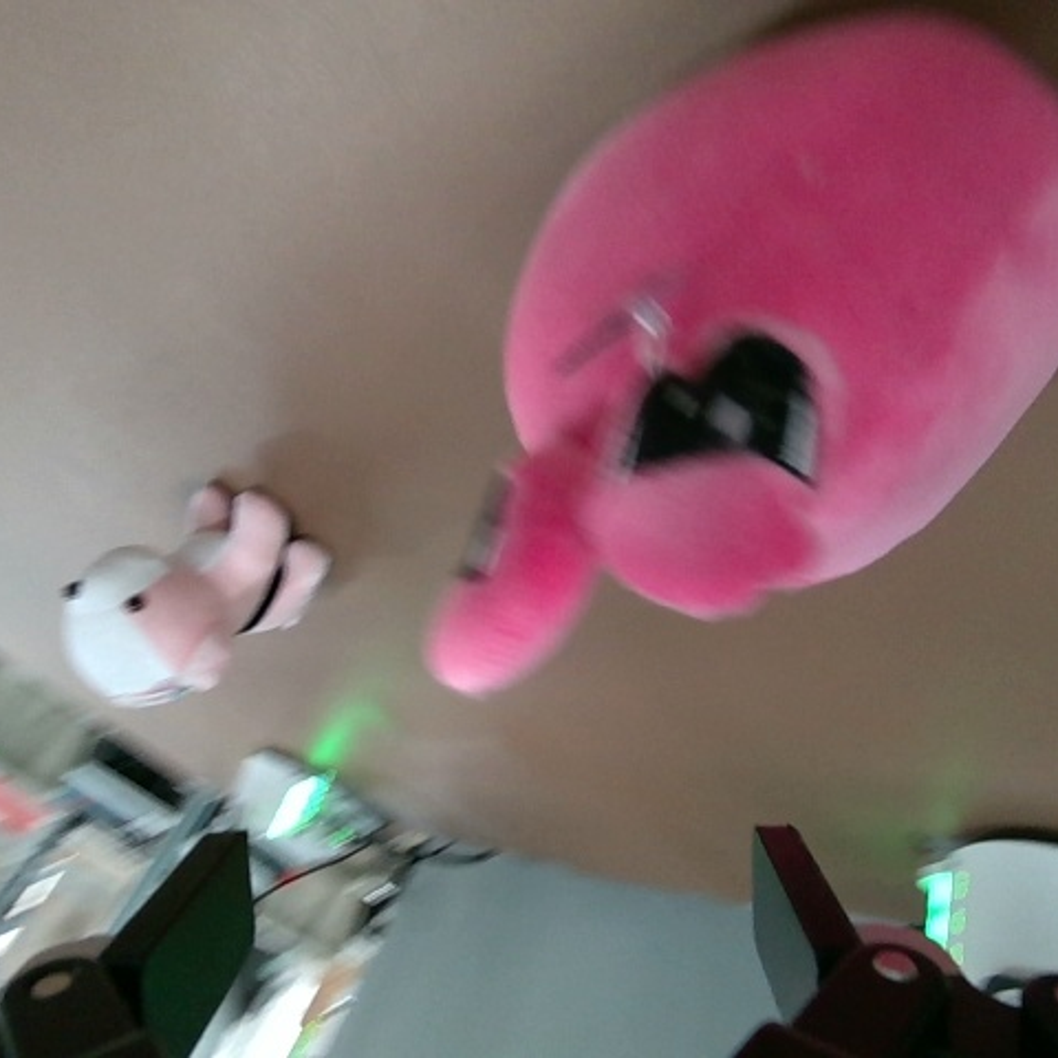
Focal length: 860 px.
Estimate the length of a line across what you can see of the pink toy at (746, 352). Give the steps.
Actual size ≈ 21.4 cm
Opposite edges: (448, 682), (1014, 59)
Apparent size = √((1014 − 448)² + (682 − 59)²) = 842 px
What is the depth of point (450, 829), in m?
1.211
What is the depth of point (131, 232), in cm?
46.8
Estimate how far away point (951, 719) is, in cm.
50.4
